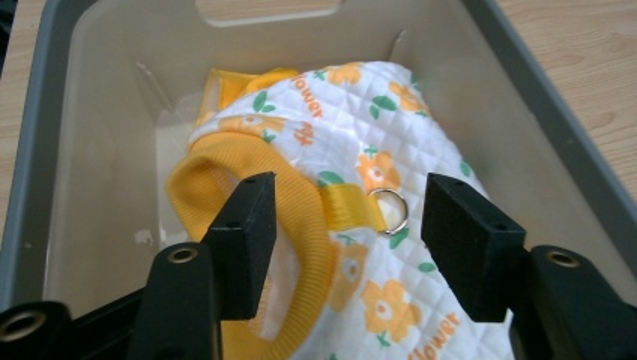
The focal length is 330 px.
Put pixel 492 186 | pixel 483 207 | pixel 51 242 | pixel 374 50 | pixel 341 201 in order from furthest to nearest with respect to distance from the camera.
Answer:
pixel 374 50 → pixel 492 186 → pixel 341 201 → pixel 51 242 → pixel 483 207

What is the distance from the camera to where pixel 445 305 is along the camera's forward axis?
145 millimetres

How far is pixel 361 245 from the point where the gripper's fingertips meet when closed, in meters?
0.031

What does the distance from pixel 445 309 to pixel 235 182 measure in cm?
11.0

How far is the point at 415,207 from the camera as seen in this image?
0.171 metres

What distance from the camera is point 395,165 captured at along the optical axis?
0.177 m

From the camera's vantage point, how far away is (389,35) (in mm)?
211

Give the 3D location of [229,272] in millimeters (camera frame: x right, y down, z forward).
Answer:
(-20, 21, 73)

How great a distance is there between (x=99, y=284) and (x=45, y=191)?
41mm

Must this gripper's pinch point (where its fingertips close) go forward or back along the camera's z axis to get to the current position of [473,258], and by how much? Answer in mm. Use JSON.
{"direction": "back", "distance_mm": 38}

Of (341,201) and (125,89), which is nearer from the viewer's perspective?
(341,201)

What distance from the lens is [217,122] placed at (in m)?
0.153

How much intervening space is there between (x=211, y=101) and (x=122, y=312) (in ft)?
0.536

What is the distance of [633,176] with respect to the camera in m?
0.221

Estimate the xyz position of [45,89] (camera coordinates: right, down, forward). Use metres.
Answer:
(-0.099, -0.033, 0.118)

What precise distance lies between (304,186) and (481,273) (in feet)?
0.264

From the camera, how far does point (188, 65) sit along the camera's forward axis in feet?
0.645

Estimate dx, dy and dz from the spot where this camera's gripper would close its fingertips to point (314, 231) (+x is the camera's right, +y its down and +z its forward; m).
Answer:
(-0.011, 0.013, 0.016)

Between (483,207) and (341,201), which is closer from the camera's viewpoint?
(483,207)

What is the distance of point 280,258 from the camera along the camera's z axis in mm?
135

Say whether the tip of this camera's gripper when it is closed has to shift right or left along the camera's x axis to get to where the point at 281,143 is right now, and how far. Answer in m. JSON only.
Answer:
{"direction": "left", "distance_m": 0.026}

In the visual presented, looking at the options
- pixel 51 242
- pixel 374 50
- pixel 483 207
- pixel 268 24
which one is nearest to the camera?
pixel 483 207

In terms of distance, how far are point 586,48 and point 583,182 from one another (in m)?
0.229

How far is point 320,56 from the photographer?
0.705ft

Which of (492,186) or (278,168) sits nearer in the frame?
(278,168)

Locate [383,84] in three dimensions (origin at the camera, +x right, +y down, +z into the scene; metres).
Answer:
(0.036, -0.053, 0.181)

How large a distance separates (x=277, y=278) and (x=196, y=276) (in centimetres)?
7.5
